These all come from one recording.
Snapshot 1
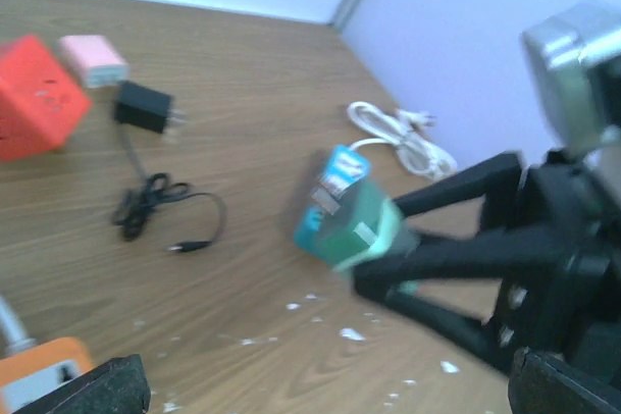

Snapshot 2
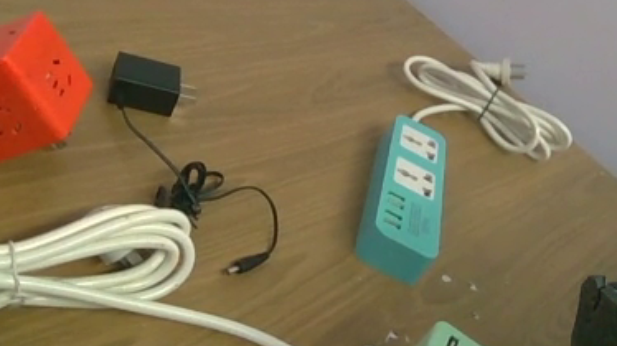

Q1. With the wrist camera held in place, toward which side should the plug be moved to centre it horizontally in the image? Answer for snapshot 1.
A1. Right

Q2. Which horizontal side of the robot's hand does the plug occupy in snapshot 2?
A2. Left

